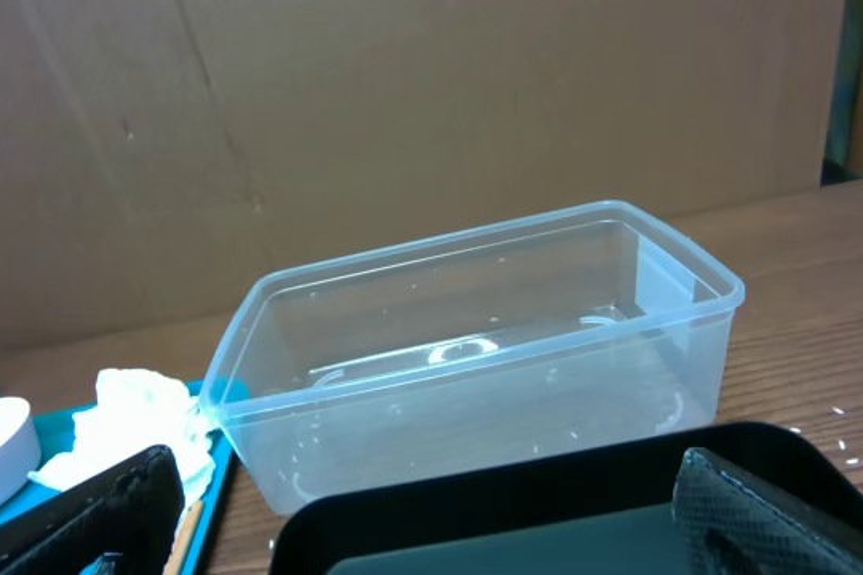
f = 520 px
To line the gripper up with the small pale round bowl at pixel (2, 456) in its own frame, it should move 30.9 cm to the left and 19.7 cm down.
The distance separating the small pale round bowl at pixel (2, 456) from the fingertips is 42.5 cm.
